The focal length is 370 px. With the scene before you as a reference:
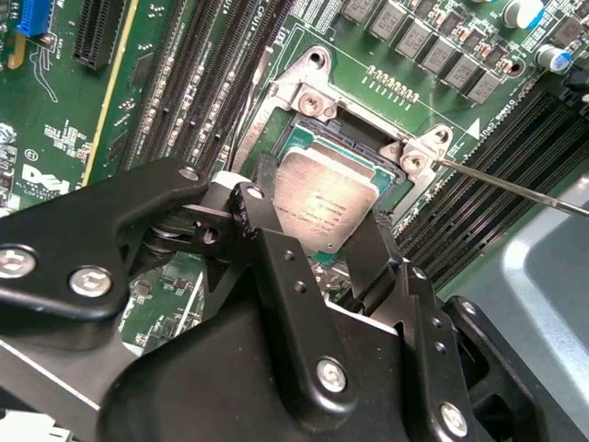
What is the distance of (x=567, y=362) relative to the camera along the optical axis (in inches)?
5.08

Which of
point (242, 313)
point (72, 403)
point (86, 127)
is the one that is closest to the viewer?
point (72, 403)

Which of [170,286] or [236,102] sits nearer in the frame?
[236,102]

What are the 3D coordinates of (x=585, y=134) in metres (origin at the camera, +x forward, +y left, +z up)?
(0.139, -0.113, 0.032)

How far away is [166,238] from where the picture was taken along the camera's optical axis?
10.0 cm

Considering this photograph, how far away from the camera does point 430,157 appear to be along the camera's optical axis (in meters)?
0.141

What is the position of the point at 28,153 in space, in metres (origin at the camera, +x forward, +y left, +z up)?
(0.147, 0.108, 0.027)

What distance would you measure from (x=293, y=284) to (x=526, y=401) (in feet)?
0.213

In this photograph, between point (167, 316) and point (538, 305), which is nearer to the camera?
point (538, 305)

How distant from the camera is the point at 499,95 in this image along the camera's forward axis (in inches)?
5.19

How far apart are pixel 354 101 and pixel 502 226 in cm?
9.1

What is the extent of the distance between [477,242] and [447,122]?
6.3 cm

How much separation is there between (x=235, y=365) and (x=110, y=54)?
0.379ft

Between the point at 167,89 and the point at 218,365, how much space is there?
10.3 cm

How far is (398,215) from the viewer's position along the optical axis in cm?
16.0

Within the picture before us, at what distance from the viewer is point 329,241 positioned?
0.160 metres

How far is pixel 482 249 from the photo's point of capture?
17.1 centimetres

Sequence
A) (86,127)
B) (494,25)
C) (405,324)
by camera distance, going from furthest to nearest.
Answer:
(86,127)
(494,25)
(405,324)

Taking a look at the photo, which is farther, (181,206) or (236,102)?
(236,102)

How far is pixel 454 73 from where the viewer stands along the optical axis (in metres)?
0.122

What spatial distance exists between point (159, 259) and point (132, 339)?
140 millimetres

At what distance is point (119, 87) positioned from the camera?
0.341 ft

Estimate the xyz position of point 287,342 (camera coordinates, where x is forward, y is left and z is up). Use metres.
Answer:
(0.066, 0.001, -0.022)
